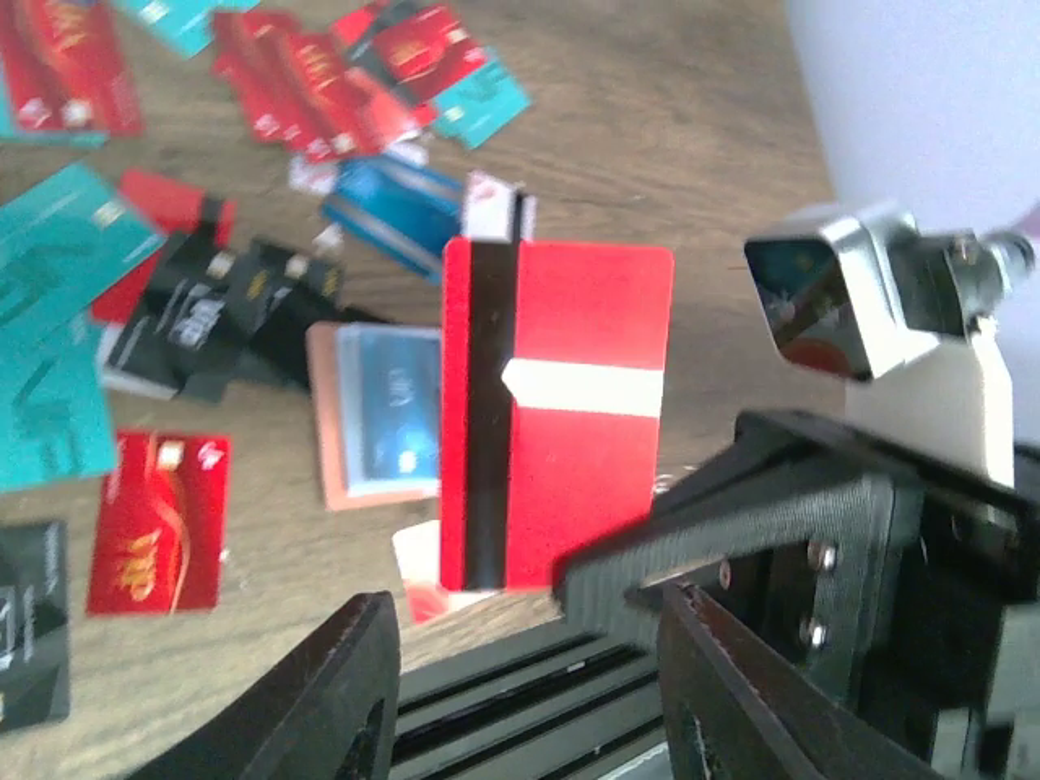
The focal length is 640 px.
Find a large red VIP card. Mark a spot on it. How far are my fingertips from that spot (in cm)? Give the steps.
Where the fingertips would meet: at (530, 627), depth ≈ 9.5 cm
Large red VIP card: at (554, 325), depth ≈ 14.3 cm
Forward = object depth - fingertip depth = 14.3 - 9.5 = 4.8 cm
Right of the fingertips ≈ 0.6 cm
Down from the fingertips ≈ -5.0 cm
Distance = √(forward² + right² + down²) = √(4.8² + 0.6² + (-5.0)²) = 7.0 cm
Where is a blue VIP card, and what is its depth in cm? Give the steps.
Location: (489, 98)
Edges: (458, 83), (497, 131)
Size in pixels = √((497 - 458)² + (131 - 83)²) = 62 px
Actual size ≈ 4.3 cm
Depth = focal length · actual size / size in pixels = 640 · 4.3 / 62 = 44.4 cm
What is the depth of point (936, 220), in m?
0.704
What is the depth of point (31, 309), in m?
0.291
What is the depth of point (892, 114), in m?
0.734
